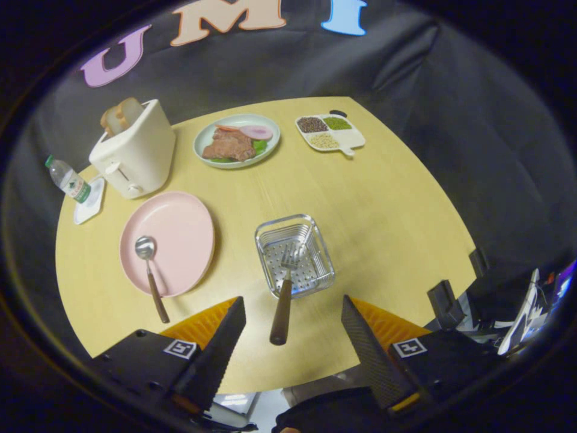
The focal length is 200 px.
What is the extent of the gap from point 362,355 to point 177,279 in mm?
304

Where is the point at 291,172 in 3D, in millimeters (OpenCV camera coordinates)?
(6, -108, 411)

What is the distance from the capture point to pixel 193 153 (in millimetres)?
428

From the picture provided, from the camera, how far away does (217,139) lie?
404 mm

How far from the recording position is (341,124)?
492 millimetres

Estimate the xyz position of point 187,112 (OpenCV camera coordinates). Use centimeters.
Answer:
(-37.8, -44.7, 56.1)

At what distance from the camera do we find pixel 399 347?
5.7 cm

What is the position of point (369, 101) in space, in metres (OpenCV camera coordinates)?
(0.356, -0.601, 0.688)

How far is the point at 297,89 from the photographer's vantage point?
0.597m

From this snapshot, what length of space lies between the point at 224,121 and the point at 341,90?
0.512 metres

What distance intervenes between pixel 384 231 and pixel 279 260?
0.211 meters

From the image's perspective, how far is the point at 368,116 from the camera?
1.866 feet

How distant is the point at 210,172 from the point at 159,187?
128 millimetres

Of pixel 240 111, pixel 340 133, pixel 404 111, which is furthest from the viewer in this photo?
pixel 404 111

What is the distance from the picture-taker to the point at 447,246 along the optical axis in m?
0.335

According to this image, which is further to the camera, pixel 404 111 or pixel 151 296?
pixel 404 111

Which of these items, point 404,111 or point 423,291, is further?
point 404,111

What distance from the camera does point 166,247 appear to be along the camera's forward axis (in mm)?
304

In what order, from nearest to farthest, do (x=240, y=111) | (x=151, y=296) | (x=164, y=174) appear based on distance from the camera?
(x=151, y=296) < (x=164, y=174) < (x=240, y=111)

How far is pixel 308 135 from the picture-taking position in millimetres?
454

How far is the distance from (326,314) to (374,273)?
4.57 inches

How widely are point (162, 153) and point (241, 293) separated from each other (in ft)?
1.236
